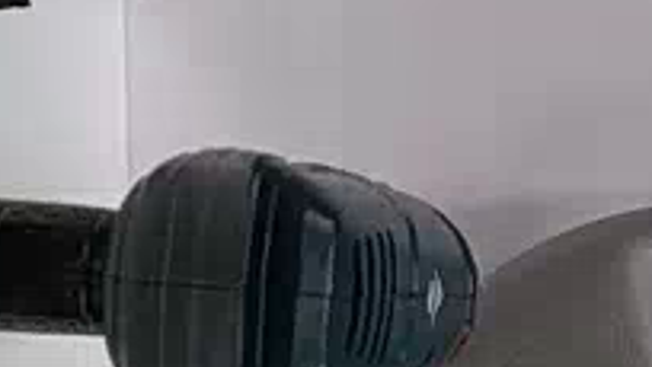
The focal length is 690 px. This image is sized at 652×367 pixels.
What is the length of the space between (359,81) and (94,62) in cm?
13.0

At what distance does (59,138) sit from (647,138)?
28.1cm

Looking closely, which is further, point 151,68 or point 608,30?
point 151,68

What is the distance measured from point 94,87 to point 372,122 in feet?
0.452

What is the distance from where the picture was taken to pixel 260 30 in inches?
14.32

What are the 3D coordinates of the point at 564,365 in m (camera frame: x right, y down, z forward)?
(0.098, 0.075, 0.273)

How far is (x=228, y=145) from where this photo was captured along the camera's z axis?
1.228 feet

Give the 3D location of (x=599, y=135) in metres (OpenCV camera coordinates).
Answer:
(0.138, -0.024, 0.346)

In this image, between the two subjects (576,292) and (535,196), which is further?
(535,196)

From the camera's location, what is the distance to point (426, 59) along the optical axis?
0.354 meters

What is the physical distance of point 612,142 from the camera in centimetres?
34.6

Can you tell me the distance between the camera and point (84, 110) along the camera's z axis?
0.334m

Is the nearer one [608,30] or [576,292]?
[576,292]

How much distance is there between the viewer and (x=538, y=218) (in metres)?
0.356

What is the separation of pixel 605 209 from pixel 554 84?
69 mm

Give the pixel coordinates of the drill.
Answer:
(381, 285)

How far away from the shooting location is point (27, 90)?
0.287m

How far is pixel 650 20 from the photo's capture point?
335mm
